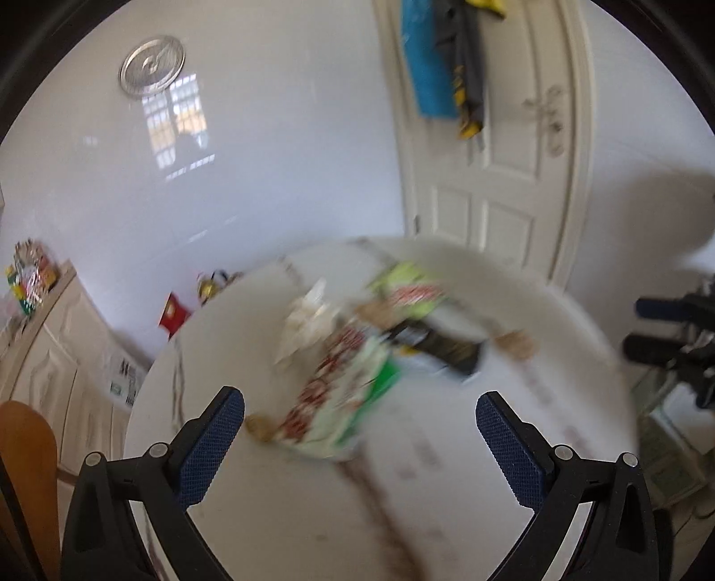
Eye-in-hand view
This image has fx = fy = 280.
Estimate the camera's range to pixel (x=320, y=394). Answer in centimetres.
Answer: I'd estimate 23.0 cm.
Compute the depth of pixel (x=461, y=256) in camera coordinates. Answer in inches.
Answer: Looks like 14.3 in.
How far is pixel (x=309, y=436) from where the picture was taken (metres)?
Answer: I'd say 0.204 m.
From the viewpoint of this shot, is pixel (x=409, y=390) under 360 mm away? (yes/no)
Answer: yes
